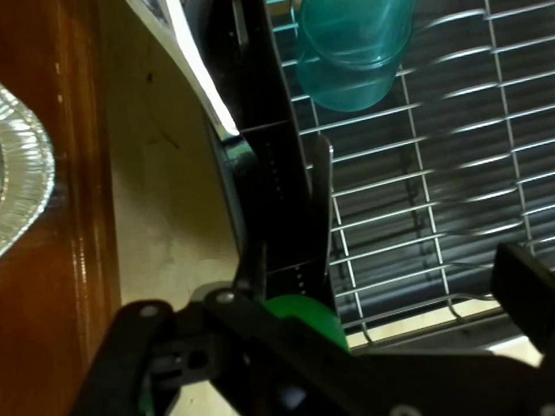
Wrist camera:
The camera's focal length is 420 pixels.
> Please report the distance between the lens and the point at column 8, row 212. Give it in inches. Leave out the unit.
7.9
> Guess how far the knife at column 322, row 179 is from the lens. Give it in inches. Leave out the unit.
8.2
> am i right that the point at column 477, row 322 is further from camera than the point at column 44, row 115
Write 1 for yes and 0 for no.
1
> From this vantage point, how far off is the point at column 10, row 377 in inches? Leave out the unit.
10.8
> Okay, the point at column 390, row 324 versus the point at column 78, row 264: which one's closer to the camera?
point at column 78, row 264
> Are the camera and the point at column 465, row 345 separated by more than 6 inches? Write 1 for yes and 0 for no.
1
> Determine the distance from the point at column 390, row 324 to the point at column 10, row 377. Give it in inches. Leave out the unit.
12.1
